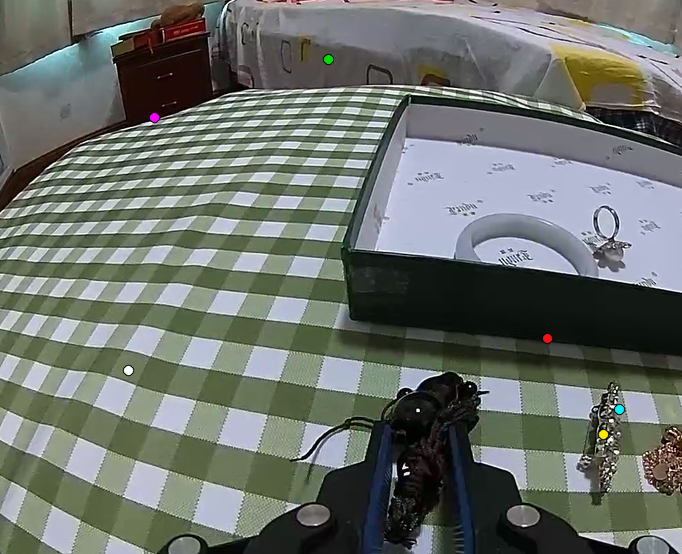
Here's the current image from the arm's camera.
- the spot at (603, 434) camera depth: 12 centimeters
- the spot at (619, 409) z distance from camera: 12 centimeters
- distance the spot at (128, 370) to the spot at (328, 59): 99 centimeters
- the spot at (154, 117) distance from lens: 182 centimeters
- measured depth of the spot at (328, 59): 96 centimeters
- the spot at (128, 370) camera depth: 16 centimeters
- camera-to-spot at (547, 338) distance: 15 centimeters
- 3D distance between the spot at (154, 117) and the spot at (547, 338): 212 centimeters
